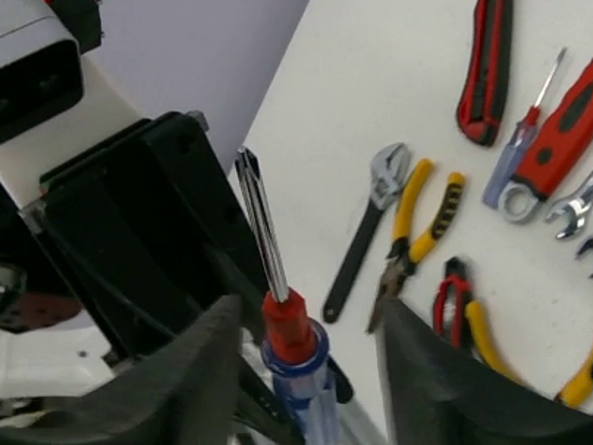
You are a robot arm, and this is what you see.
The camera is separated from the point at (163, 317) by 21.0 cm.
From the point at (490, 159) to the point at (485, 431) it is 43.4 cm.
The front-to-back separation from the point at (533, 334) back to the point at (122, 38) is 28.9 cm.
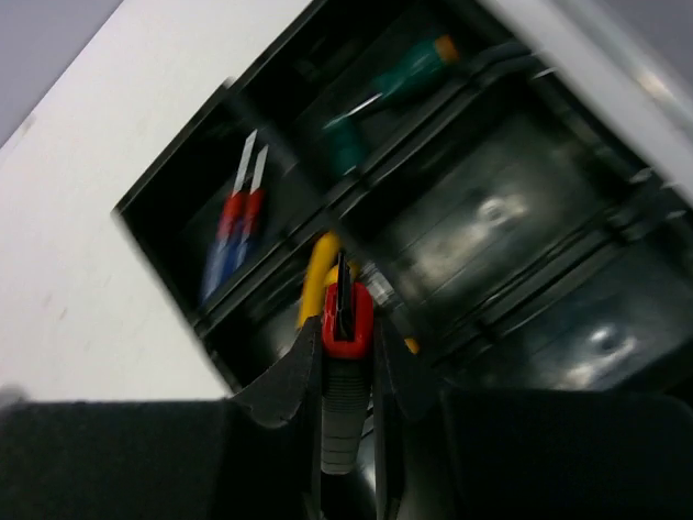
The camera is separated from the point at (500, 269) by 32.3 cm.
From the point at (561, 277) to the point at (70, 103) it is 50.2 cm.
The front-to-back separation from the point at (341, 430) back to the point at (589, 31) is 18.1 cm.
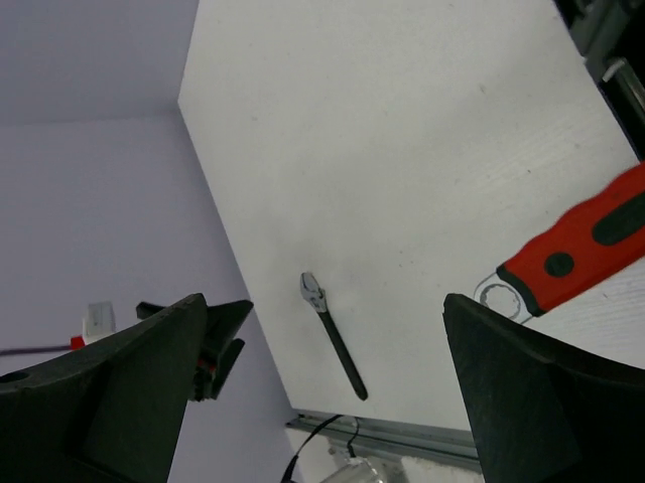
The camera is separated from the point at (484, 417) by 11.3 cm.
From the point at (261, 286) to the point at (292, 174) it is 27.7 cm.
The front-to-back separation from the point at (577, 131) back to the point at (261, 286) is 50.3 cm.
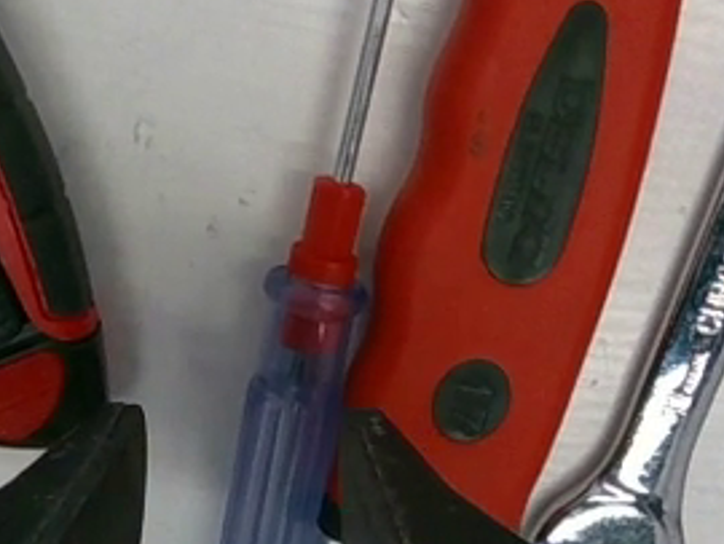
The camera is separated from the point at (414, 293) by 15.7 cm.
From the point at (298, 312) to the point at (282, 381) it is 1.2 cm.
